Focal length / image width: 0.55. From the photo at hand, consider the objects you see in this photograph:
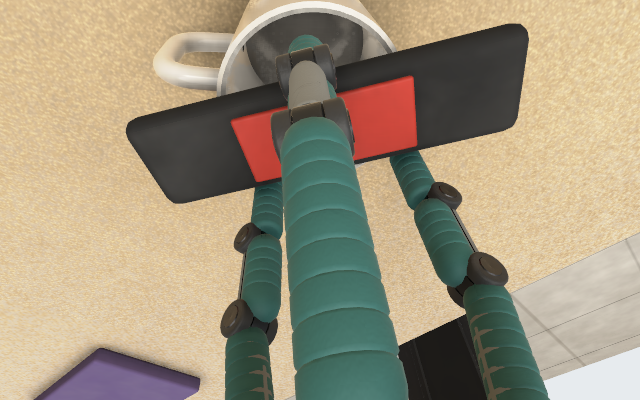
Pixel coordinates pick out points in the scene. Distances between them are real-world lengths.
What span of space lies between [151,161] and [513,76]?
0.17 meters

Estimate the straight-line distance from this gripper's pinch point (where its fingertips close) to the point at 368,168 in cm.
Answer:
15.1

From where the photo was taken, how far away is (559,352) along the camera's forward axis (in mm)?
2333

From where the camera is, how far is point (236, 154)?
17.0 centimetres

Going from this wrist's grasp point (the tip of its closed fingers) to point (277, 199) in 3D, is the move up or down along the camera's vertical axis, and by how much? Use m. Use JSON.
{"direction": "down", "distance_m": 0.024}

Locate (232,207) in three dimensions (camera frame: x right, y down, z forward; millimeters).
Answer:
(-82, 7, 338)

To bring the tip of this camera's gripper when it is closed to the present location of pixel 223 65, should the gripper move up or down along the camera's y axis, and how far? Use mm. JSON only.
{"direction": "up", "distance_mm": 35}

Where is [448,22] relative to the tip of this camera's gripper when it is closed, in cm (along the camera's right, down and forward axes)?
(8.2, -9.6, 7.1)

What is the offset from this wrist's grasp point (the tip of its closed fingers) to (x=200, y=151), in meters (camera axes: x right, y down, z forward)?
(-0.060, 0.001, -0.007)

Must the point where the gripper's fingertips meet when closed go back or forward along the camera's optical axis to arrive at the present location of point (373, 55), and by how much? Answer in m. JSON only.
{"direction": "forward", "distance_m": 0.042}

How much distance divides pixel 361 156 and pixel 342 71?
0.132ft

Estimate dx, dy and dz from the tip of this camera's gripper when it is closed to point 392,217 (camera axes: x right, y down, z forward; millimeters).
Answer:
(68, 41, 189)

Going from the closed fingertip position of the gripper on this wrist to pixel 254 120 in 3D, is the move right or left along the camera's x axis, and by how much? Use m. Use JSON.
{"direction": "left", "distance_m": 0.033}

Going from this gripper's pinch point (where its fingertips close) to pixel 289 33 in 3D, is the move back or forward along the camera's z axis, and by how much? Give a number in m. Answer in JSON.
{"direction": "forward", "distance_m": 0.062}

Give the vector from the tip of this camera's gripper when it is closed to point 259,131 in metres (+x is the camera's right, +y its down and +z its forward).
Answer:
(-0.031, -0.006, -0.015)

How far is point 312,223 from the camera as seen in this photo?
61 millimetres

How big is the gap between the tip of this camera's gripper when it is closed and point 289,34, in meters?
0.11

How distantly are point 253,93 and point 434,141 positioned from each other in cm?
8.7

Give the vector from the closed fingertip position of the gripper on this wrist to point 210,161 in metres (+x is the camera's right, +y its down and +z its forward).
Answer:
(-0.056, 0.006, -0.003)

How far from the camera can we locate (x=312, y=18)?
231 mm
